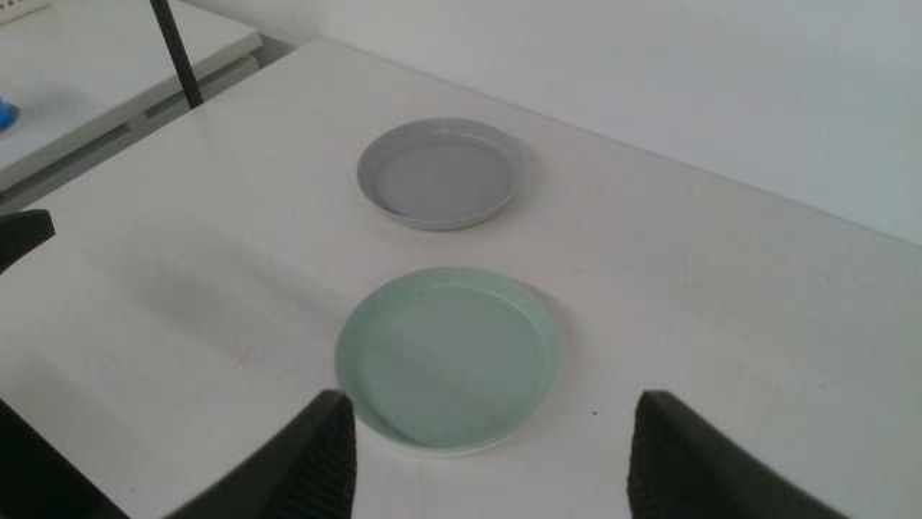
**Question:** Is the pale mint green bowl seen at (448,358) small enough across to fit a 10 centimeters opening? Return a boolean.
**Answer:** False

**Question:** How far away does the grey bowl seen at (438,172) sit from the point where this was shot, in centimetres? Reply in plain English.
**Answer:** Around 72.2 centimeters.

